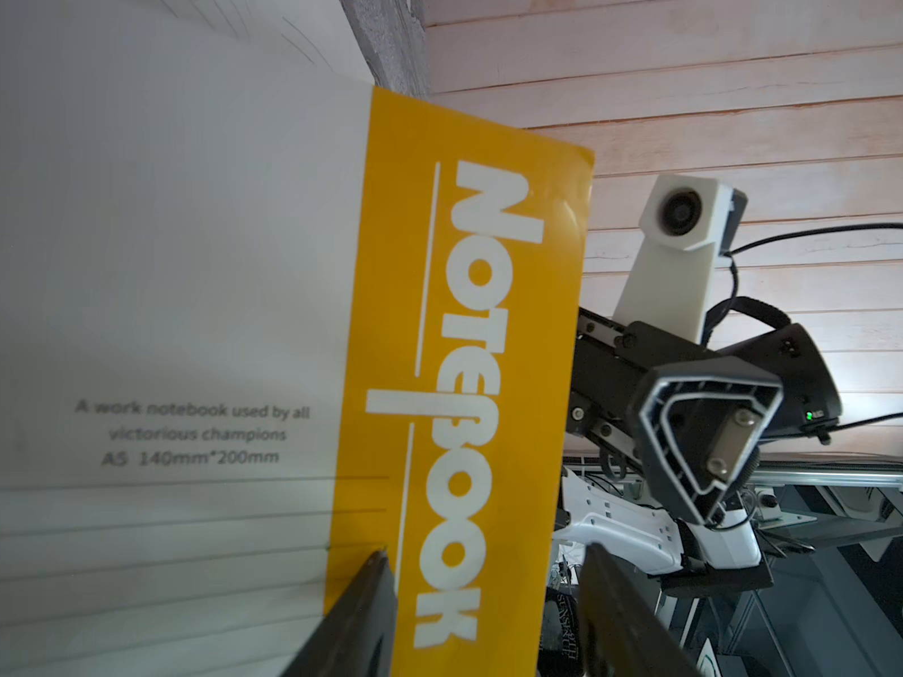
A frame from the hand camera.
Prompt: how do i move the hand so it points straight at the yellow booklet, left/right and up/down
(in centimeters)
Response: left: 4.4 and up: 6.8

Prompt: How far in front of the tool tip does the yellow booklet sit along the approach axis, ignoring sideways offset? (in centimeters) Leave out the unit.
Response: 1.4

